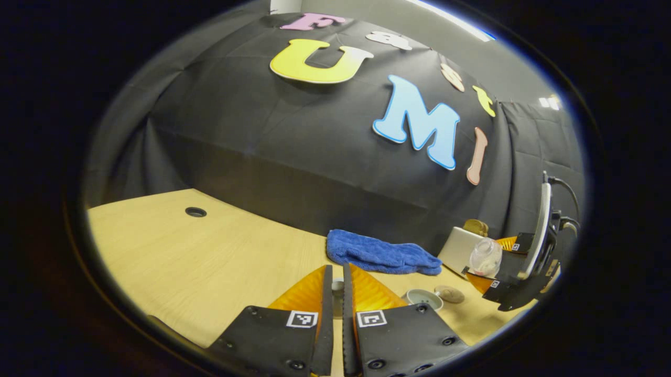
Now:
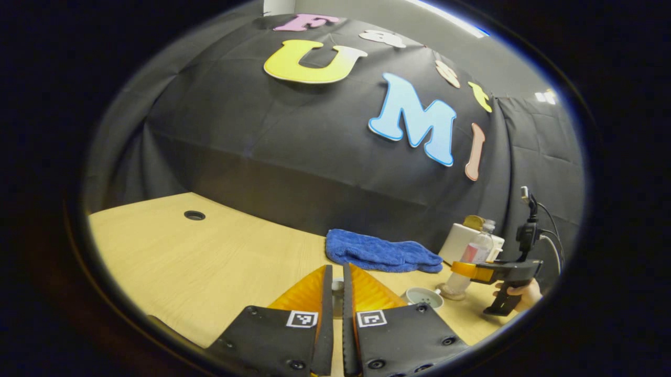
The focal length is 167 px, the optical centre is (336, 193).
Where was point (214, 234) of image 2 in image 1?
[215, 231]
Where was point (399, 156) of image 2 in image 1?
[401, 159]
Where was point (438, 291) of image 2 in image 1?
[437, 293]
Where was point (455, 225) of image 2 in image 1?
[455, 228]
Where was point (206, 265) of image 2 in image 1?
[207, 263]
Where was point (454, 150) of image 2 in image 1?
[456, 153]
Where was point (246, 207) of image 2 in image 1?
[247, 205]
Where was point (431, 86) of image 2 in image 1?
[436, 89]
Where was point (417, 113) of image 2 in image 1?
[421, 116]
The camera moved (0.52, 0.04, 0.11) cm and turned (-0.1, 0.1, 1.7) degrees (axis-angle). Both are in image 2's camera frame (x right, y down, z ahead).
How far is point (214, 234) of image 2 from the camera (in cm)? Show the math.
Match in image 1: (215, 231)
Lens distortion: too large to triangulate
Estimated depth ≈ 26.5 cm
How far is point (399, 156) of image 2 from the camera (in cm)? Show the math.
Match in image 1: (401, 159)
Lens distortion: too large to triangulate
Estimated depth ≈ 50.6 cm
